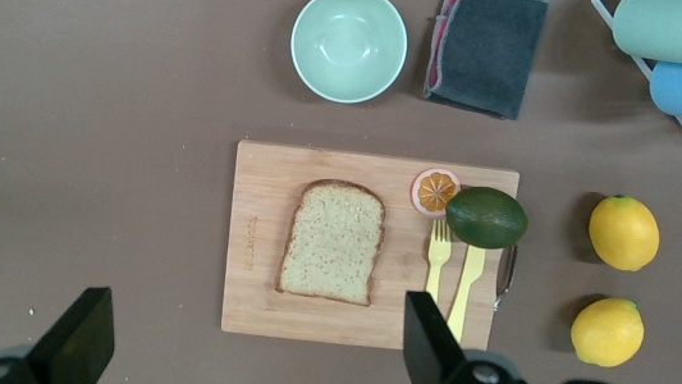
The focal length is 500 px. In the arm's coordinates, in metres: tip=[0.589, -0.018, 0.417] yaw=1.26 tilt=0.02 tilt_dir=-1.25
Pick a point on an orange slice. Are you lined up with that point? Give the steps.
Orange slice: pixel (436, 184)
Going straight down, the gripper lands at: (287, 129)
Error right in the picture ≈ 0.171 m
Error up in the picture ≈ -0.065 m
Picture right, in the arm's axes = (cos(yaw), sin(yaw)) = (cos(1.26), sin(1.26)) = (0.306, 0.952)
Picture up, in the arm's axes = (-sin(yaw), cos(yaw)) = (-0.952, 0.306)
Move = error right · picture right + error up · picture up = 0.171 · (0.306, 0.952) + (-0.065) · (-0.952, 0.306) = (0.114, 0.143) m
Target = tip + move = (0.589, -0.018) + (0.114, 0.143) = (0.703, 0.125) m
Distance to move = √(0.114² + 0.143²) = 0.183 m
Lined up (within 0.02 m)? 0.183 ≥ 0.02, so no
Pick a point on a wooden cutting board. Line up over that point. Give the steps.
Wooden cutting board: pixel (274, 172)
Going straight down, the gripper lands at: (287, 129)
Error right in the picture ≈ -0.016 m
Error up in the picture ≈ -0.048 m
Picture right, in the arm's axes = (cos(yaw), sin(yaw)) = (cos(1.26), sin(1.26)) = (0.306, 0.952)
Picture up, in the arm's axes = (-sin(yaw), cos(yaw)) = (-0.952, 0.306)
Move = error right · picture right + error up · picture up = -0.016 · (0.306, 0.952) + (-0.048) · (-0.952, 0.306) = (0.041, -0.030) m
Target = tip + move = (0.589, -0.018) + (0.041, -0.030) = (0.630, -0.048) m
Distance to move = √(0.041² + (-0.030)²) = 0.051 m
Lined up already (within 0.02 m)? 0.051 ≥ 0.02, so no
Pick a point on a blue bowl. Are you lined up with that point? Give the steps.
Blue bowl: pixel (348, 42)
Going straight down, the gripper lands at: (287, 129)
Error right in the picture ≈ 0.069 m
Error up in the picture ≈ 0.098 m
Picture right, in the arm's axes = (cos(yaw), sin(yaw)) = (cos(1.26), sin(1.26)) = (0.306, 0.952)
Picture up, in the arm's axes = (-sin(yaw), cos(yaw)) = (-0.952, 0.306)
Move = error right · picture right + error up · picture up = 0.069 · (0.306, 0.952) + 0.098 · (-0.952, 0.306) = (-0.072, 0.096) m
Target = tip + move = (0.589, -0.018) + (-0.072, 0.096) = (0.517, 0.078) m
Distance to move = √((-0.072)² + 0.096²) = 0.120 m
Lined up (within 0.02 m)? 0.120 ≥ 0.02, so no
